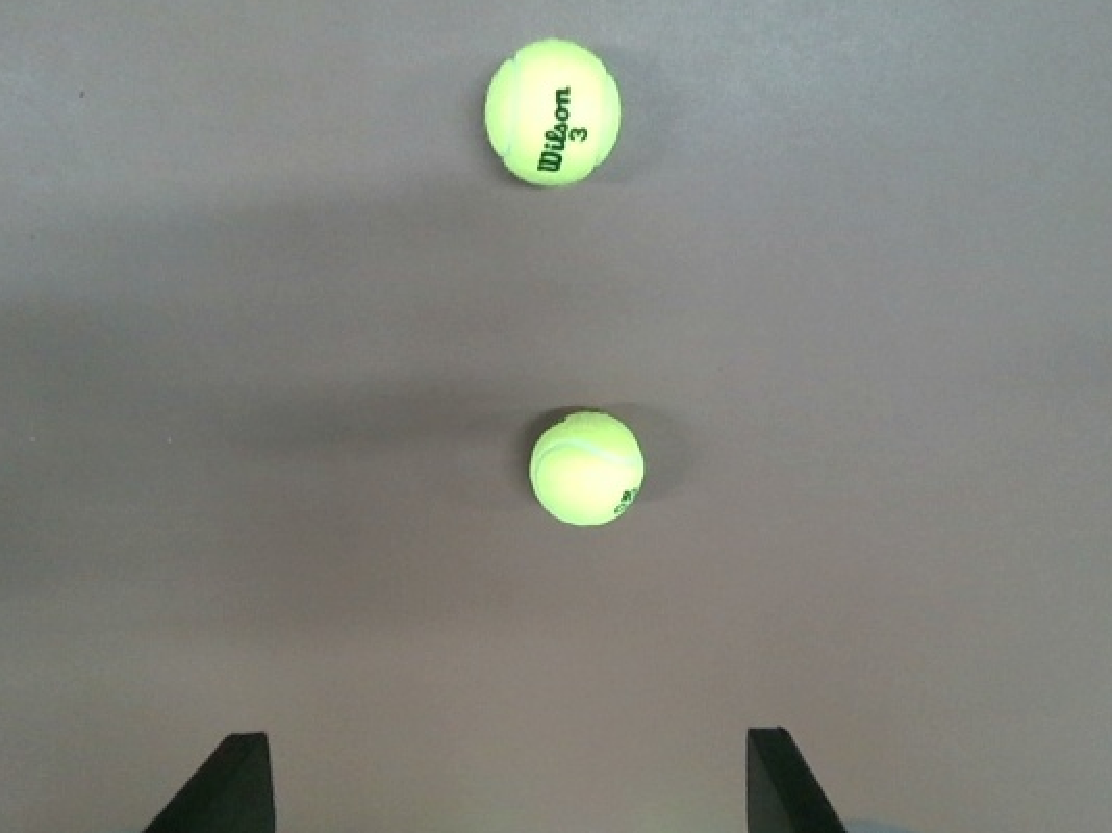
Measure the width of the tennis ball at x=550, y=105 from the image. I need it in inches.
Probably around 2.6in.
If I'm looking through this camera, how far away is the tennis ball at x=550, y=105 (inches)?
Depth: 15.2in.
